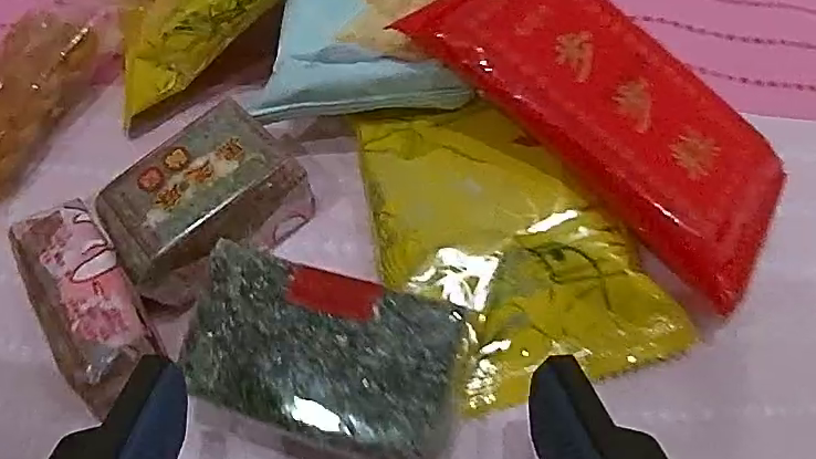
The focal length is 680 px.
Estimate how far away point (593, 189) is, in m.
0.159
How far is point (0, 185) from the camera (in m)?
0.199
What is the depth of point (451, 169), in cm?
17.2
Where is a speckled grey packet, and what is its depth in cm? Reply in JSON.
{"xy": [338, 361], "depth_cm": 13.4}
